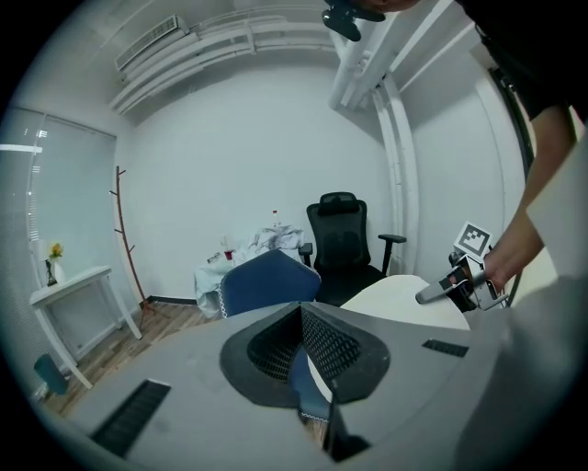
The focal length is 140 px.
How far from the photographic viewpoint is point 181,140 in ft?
3.42

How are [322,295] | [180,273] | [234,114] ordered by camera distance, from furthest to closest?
[180,273]
[234,114]
[322,295]

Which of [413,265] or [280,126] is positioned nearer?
[413,265]

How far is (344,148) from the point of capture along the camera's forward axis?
1145 millimetres

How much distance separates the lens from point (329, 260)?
1118 mm

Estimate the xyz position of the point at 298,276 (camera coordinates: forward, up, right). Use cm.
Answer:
(51.0, -15.1, 0.9)

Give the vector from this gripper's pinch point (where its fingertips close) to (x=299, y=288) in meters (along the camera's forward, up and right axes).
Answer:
(0.387, -0.141, 0.007)

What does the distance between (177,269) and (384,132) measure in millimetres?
2414

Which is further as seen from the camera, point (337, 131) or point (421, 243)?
point (337, 131)

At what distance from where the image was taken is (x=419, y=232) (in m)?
0.92

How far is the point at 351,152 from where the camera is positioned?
115.2 centimetres

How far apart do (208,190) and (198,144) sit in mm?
506

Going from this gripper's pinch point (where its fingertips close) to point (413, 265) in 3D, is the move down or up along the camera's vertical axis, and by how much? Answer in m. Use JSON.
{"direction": "down", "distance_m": 0.161}

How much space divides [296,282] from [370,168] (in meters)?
1.30

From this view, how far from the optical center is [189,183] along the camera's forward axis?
1.13 m

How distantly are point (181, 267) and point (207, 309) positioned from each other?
0.87m

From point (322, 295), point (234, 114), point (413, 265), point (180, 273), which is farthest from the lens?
point (180, 273)

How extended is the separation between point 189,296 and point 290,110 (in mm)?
2296

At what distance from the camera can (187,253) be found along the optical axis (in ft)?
4.10

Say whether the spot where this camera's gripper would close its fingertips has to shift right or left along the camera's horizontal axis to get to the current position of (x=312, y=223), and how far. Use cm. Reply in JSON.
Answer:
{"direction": "right", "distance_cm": 13.3}

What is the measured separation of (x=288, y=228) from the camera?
3.095 feet

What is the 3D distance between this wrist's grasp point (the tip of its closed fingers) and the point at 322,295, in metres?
0.72

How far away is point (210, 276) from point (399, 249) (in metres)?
1.33

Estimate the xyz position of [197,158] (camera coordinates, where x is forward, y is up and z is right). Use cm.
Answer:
(109.5, 76.3, -97.1)

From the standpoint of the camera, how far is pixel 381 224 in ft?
4.18

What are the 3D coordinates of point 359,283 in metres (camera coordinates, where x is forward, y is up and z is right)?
(0.824, -0.306, 0.410)

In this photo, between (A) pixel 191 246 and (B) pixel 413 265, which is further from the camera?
(A) pixel 191 246
